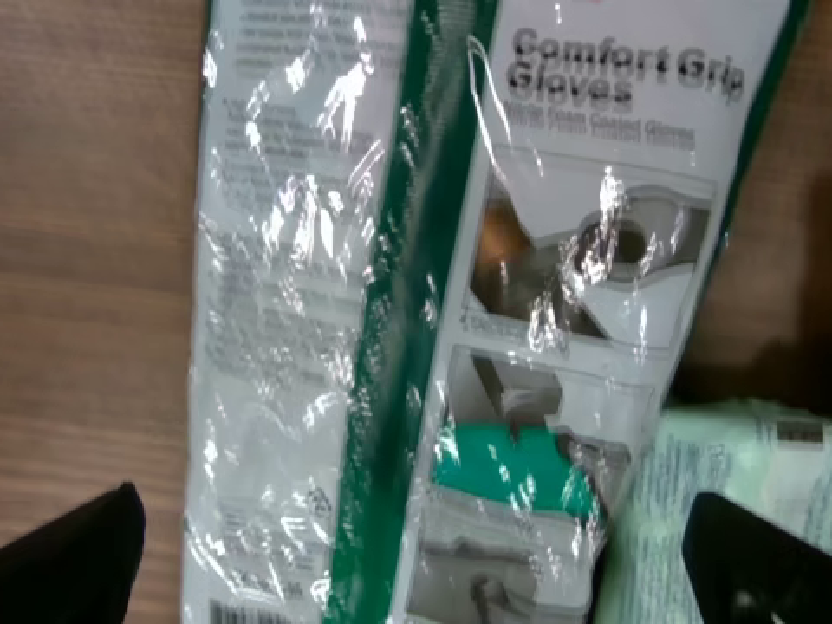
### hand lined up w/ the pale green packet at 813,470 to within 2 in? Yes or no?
no

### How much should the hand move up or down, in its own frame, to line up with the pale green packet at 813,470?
down: 0.9 in

